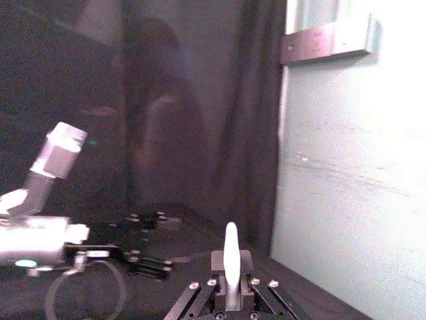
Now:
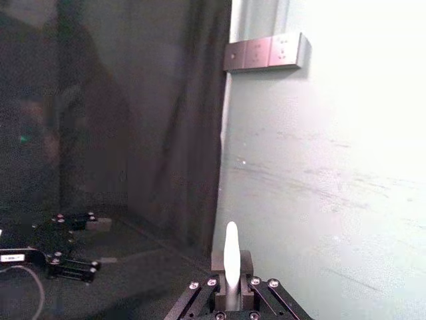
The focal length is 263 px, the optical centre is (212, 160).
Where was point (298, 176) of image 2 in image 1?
[369, 173]
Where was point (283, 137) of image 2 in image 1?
[350, 131]
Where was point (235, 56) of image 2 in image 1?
[293, 47]
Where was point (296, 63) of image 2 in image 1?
[365, 48]
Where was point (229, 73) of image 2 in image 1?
[286, 66]
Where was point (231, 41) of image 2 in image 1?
[287, 33]
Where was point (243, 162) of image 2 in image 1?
[305, 159]
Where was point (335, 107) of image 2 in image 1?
[414, 94]
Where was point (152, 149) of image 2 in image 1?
[210, 148]
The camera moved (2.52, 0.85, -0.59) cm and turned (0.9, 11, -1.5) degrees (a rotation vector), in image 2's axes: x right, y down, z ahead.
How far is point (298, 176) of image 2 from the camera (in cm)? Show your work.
Match in image 1: (369, 173)
Lens distortion: small
With the camera's turn undone = (369, 173) rotated by (-0.9, -11, 1.5) degrees = (307, 179)
Shift in x = 307 - 298 = 9 px, too small to triangulate
Depth: about 74.8 cm
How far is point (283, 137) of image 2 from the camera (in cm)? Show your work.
Match in image 1: (350, 131)
Lens distortion: small
With the camera's turn undone = (350, 131) rotated by (-0.9, -11, 1.5) degrees = (291, 140)
Shift in x = 291 - 283 = 8 px, too small to triangulate
Depth: about 77.8 cm
